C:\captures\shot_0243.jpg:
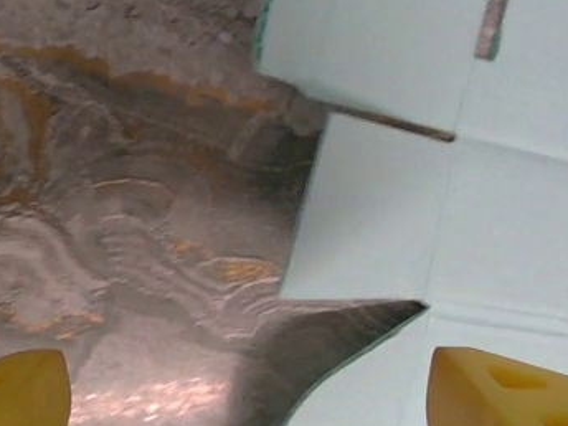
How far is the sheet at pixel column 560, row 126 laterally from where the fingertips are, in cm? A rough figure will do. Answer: 7 right
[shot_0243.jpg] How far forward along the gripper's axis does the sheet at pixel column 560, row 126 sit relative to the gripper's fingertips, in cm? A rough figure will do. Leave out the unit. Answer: 7
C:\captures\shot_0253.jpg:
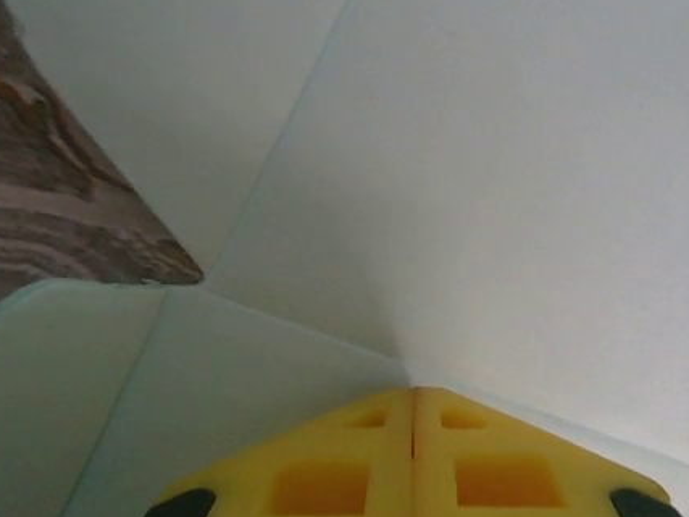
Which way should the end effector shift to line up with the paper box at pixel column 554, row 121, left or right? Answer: right
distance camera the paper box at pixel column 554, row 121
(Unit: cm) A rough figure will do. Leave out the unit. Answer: 10
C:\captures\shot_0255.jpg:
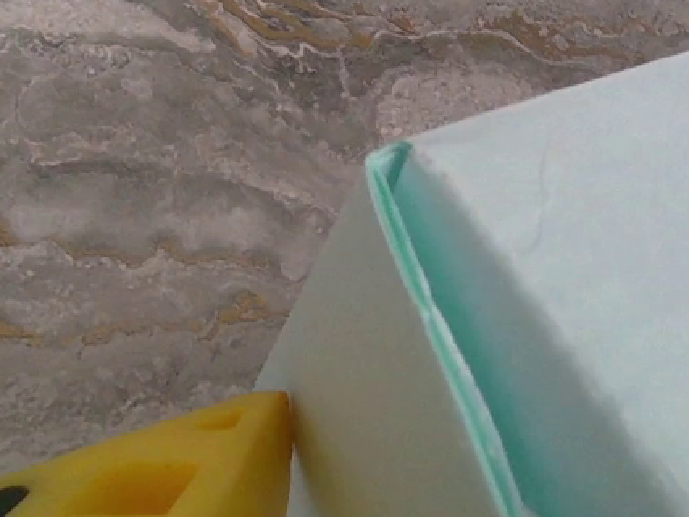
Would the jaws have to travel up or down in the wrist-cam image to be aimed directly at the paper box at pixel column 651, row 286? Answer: up
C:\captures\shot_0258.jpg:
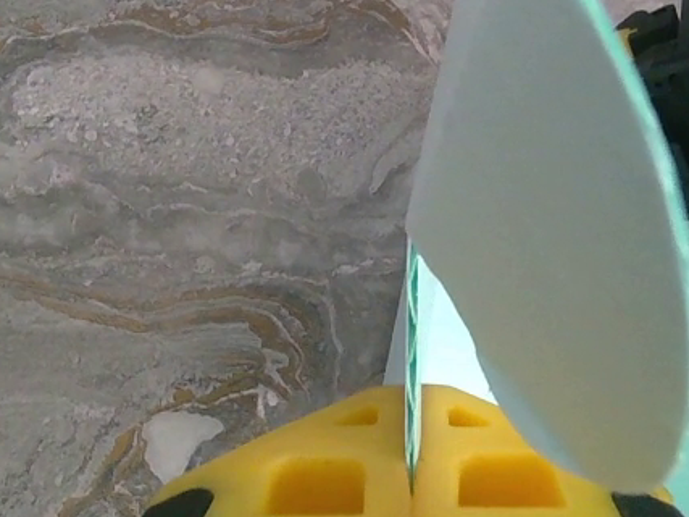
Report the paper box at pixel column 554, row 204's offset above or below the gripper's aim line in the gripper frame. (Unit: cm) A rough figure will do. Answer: 5 up
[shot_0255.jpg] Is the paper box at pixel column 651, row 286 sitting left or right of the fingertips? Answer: right
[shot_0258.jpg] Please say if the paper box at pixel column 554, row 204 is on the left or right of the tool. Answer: right
